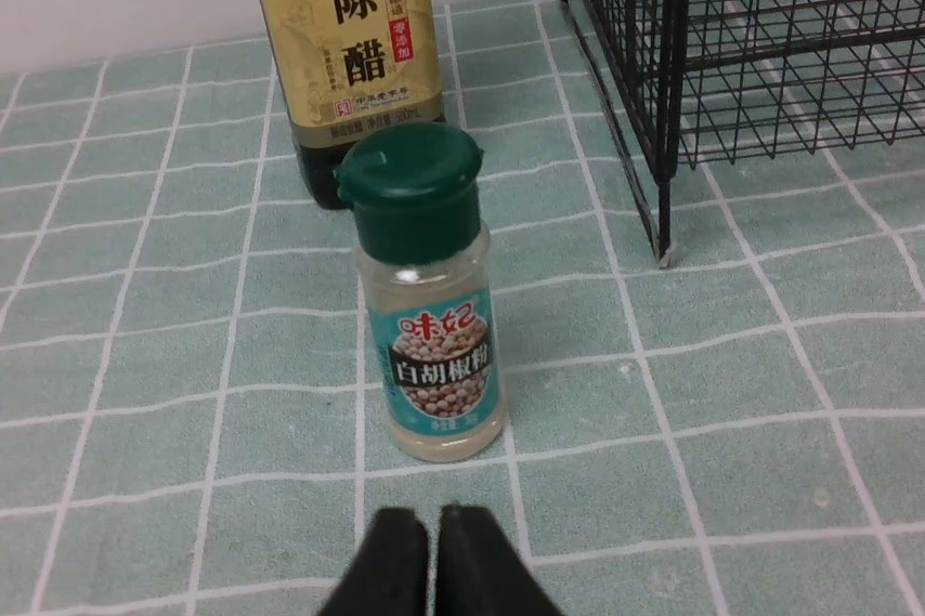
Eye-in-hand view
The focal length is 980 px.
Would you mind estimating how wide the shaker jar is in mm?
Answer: 35 mm, roughly.
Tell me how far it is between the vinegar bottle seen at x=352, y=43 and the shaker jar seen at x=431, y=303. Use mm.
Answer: I'd say 148 mm.
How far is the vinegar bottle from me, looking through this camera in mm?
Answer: Looks like 372 mm.
